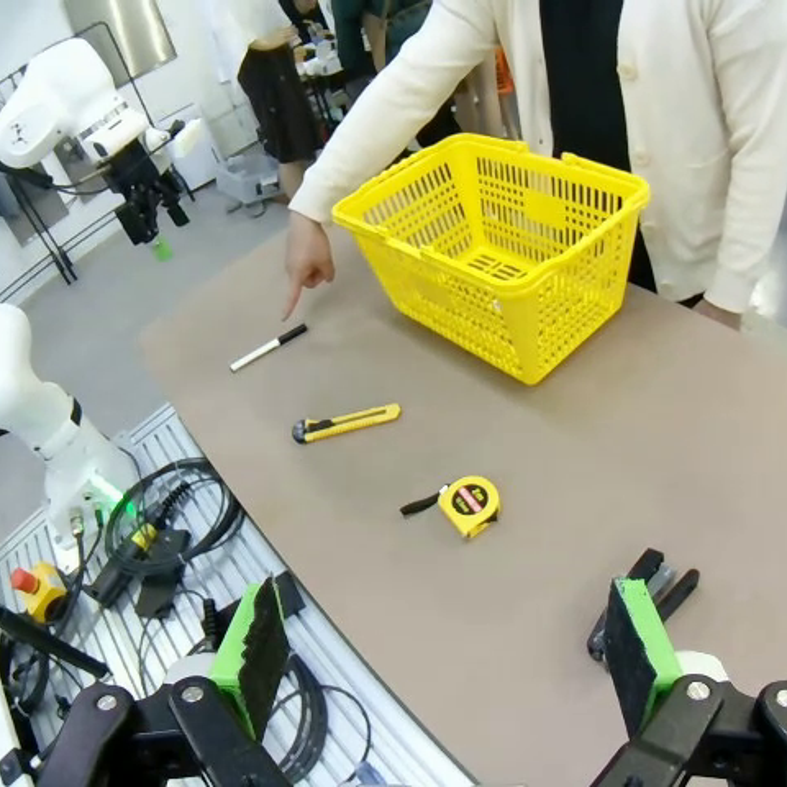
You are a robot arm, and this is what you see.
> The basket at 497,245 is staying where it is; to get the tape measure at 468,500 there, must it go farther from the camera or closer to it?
farther
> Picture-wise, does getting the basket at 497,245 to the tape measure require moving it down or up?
down
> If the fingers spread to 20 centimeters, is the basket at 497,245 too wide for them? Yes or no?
yes
